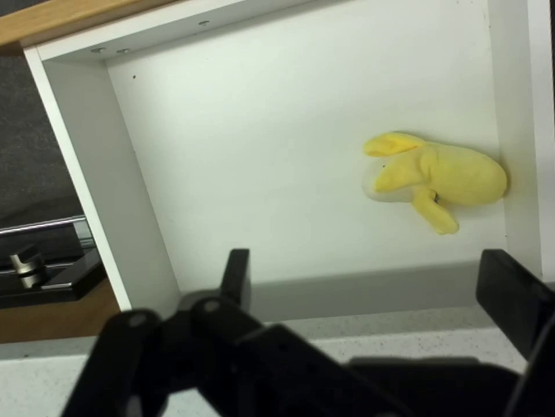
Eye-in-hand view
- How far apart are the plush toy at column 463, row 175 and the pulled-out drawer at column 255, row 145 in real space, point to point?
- About 20.2 cm.
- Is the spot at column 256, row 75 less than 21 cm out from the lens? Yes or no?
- No.
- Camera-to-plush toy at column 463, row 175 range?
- About 36.4 cm.
